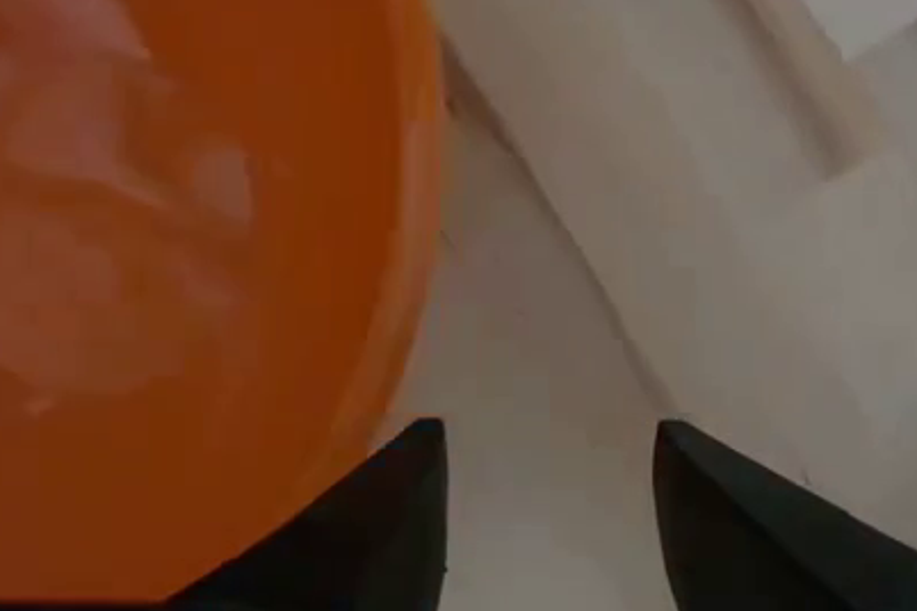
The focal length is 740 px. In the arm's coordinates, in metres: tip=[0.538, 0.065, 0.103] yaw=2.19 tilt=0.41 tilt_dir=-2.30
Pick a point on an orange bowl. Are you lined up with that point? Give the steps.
Orange bowl: at (94, 99)
Going straight down, the gripper lands at: (555, 393)
Error right in the image ≈ -0.131 m
Error up in the image ≈ 0.083 m
Image right, in the arm's axes = (cos(yaw), sin(yaw)) = (cos(2.19), sin(2.19)) = (-0.580, 0.814)
Image up, in the arm's axes = (-sin(yaw), cos(yaw)) = (-0.814, -0.580)
Move = error right * image right + error up * image up = -0.131 * (-0.580, 0.814) + 0.083 * (-0.814, -0.580) = (0.008, -0.155) m
New position = tip + move = (0.538, 0.065) + (0.008, -0.155) = (0.546, -0.090) m
Length of the move = sqrt(0.008^2 + (-0.155)^2) = 0.155 m
Lined up (within 0.02 m)? 0.155 >= 0.02, so no
